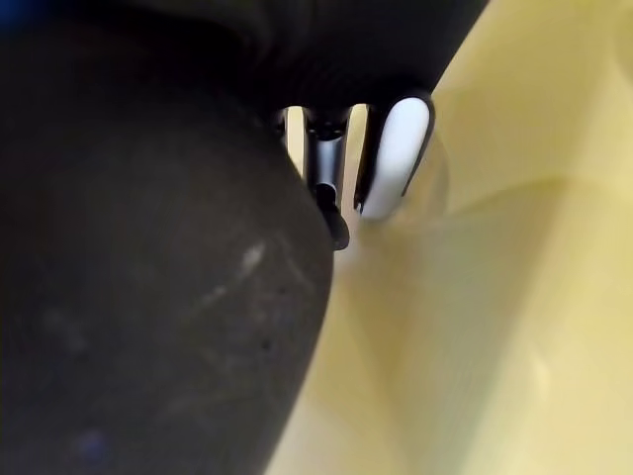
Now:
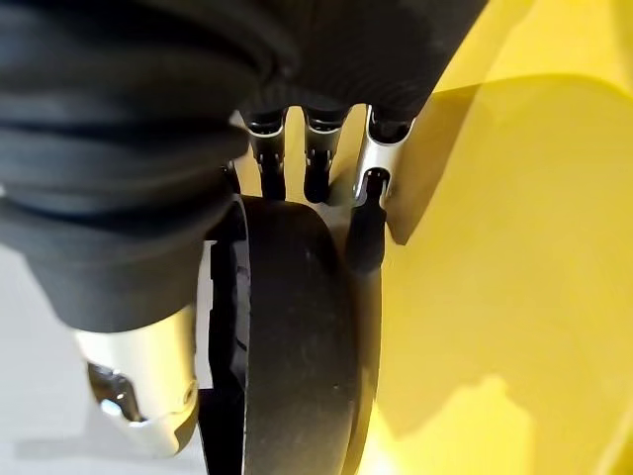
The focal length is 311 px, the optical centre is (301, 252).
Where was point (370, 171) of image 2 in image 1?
moved
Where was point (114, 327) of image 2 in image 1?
moved
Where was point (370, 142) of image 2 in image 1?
moved
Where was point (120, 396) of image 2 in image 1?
moved
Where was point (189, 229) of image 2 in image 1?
on the gripper
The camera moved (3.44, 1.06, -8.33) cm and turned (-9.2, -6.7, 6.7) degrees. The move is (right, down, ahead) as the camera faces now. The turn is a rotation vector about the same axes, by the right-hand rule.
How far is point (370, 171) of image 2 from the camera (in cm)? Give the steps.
In image 1: it moved, so can't triangulate
Depth by eye: about 12.3 cm
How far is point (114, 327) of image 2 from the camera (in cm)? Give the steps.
In image 1: it moved, so can't triangulate
Depth by eye: about 7.0 cm
